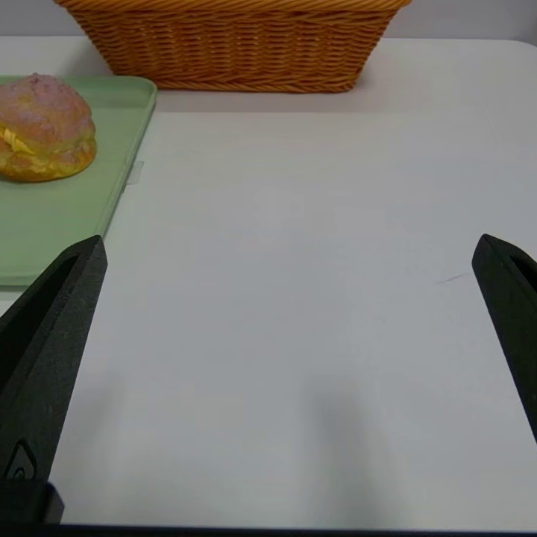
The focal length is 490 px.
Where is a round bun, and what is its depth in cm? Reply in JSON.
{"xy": [35, 131], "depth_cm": 31.3}
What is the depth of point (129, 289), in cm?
26.2
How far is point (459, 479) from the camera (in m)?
0.185
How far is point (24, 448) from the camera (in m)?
0.075
